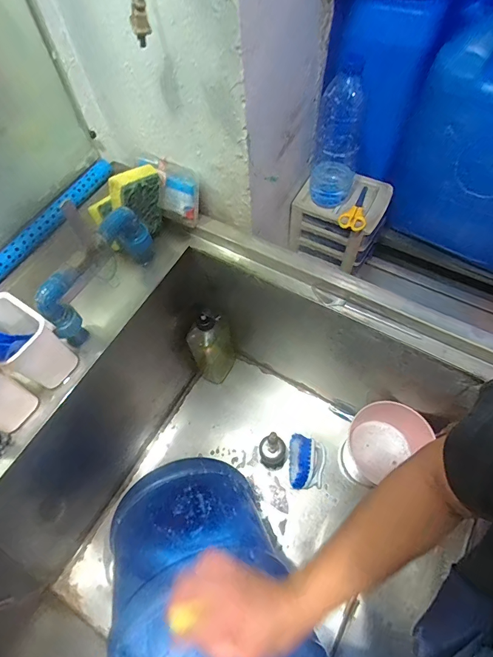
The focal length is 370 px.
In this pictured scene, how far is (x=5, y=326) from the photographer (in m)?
0.495

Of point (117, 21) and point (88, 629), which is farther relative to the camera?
point (88, 629)

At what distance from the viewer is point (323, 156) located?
2.211 ft

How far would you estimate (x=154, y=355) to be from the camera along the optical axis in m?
0.913

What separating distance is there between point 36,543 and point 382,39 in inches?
49.68

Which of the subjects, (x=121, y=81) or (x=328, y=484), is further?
(x=328, y=484)

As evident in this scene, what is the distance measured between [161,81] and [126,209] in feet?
0.550

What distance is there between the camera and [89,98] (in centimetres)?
55.5

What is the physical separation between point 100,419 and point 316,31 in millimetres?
841

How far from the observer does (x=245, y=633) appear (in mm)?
379

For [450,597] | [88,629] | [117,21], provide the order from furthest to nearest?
1. [88,629]
2. [117,21]
3. [450,597]

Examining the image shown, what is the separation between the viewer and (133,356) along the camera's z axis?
899mm

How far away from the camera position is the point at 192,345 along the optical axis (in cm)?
77.9

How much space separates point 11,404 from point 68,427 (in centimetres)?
39.9

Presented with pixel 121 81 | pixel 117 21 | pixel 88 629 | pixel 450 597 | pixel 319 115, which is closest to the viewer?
pixel 450 597

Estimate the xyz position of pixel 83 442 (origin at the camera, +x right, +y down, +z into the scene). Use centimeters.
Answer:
(-36.3, 25.5, 83.0)

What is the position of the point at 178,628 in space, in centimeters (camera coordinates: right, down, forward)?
(-7.4, 32.7, 40.6)

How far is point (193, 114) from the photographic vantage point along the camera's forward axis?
493 millimetres

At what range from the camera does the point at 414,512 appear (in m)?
0.379

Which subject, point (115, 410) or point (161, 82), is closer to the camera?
point (161, 82)

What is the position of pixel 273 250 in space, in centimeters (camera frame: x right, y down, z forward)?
(4.2, -12.2, 58.3)

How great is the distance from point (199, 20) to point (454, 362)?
20.27 inches

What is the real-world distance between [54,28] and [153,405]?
28.28 inches
